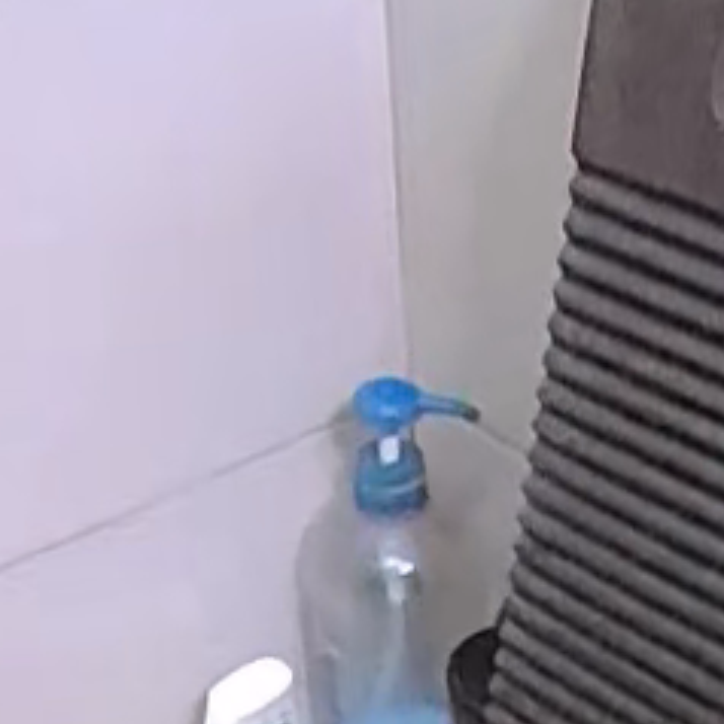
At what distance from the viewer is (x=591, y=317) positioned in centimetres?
63.3

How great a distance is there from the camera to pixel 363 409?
819 mm

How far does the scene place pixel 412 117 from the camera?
2.780 feet

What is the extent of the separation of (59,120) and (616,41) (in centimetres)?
28.1

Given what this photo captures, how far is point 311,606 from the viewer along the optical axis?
2.794 ft

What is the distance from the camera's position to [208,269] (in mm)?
1022

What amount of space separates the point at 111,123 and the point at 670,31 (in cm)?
30.6

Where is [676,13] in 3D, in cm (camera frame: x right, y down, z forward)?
(10.4, -11.5, 58.3)

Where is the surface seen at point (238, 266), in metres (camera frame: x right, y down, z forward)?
(-0.071, -0.055, 1.027)

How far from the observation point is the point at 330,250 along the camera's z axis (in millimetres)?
996

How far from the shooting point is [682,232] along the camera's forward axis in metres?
0.595

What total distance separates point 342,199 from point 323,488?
18.3 centimetres

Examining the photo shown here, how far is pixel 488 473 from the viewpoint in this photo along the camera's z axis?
853mm

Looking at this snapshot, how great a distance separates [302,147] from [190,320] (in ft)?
0.426

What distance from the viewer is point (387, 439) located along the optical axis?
2.662 feet

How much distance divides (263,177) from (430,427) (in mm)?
191

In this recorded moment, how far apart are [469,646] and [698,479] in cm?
25.8

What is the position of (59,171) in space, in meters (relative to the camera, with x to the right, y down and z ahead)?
(-0.139, -0.087, 0.823)
